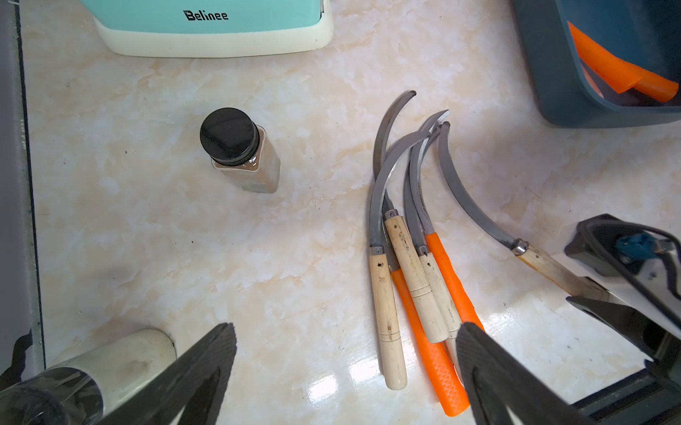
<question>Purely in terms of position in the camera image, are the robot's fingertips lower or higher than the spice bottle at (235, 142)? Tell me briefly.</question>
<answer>In the camera image, the robot's fingertips appear lower than the spice bottle at (235, 142).</answer>
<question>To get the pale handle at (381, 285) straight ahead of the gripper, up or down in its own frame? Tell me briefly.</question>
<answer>Move the gripper down.</answer>
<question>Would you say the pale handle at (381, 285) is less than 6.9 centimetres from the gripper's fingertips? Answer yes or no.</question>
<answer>No</answer>
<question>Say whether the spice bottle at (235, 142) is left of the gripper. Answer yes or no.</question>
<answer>Yes</answer>
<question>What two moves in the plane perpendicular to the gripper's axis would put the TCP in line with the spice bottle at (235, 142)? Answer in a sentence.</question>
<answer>It's 8.4 centimetres to the left and 4.4 centimetres up in the gripper's frame.</answer>
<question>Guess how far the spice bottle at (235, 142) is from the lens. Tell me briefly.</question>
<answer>18.6 centimetres or so.</answer>
